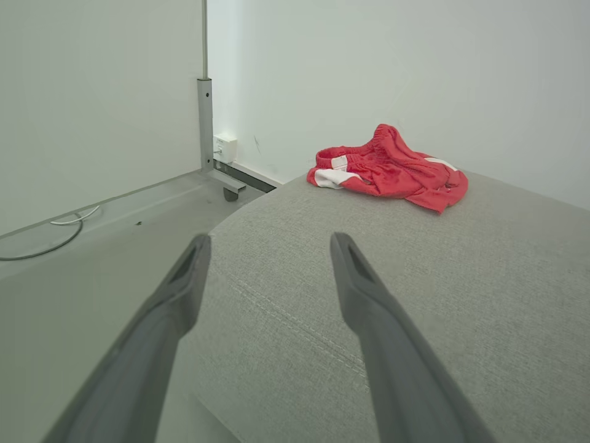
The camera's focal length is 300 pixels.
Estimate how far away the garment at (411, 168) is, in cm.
42.5
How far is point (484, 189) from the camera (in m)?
0.43
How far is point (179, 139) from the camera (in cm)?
91.6
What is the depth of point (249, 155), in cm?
107.8
